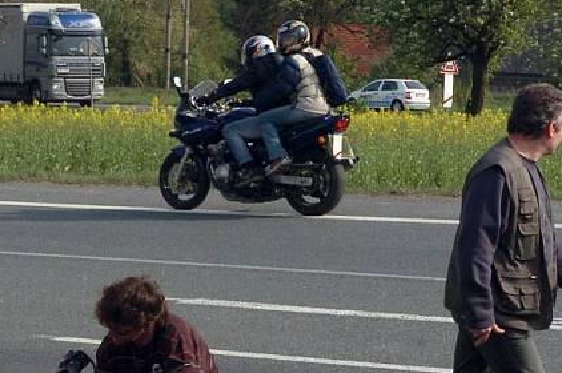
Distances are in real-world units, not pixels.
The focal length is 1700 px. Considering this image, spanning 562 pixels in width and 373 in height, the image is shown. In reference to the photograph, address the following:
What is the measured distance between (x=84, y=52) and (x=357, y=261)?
4992 cm

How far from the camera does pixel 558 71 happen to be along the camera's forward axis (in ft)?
130

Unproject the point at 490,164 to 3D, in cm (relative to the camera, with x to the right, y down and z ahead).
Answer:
(77, -8, 635)

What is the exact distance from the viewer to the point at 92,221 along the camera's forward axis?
53.4ft

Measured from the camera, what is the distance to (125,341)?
6025mm

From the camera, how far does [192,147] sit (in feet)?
55.6

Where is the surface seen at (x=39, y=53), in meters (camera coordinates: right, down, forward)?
(-8.97, -4.93, 62.85)

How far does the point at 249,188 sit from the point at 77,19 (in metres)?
48.0

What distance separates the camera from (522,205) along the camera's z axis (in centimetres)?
637

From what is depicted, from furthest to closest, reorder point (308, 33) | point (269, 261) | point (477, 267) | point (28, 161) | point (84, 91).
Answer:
point (84, 91), point (28, 161), point (308, 33), point (269, 261), point (477, 267)

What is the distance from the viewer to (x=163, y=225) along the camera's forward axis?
15944 mm

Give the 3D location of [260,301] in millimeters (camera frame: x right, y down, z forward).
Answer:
(-143, 799, 11787)

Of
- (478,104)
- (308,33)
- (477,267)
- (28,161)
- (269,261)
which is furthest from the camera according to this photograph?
(478,104)

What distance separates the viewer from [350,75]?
74629mm

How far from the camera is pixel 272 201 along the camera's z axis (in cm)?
1765

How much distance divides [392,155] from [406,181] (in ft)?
4.97

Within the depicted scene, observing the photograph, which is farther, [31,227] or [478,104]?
[478,104]

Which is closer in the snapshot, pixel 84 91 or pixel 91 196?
pixel 91 196

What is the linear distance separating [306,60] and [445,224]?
204 centimetres

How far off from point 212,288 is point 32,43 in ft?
170

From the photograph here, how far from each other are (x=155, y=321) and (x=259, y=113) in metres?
10.6

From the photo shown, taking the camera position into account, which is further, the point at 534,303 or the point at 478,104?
the point at 478,104

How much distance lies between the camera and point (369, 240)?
15.0 metres
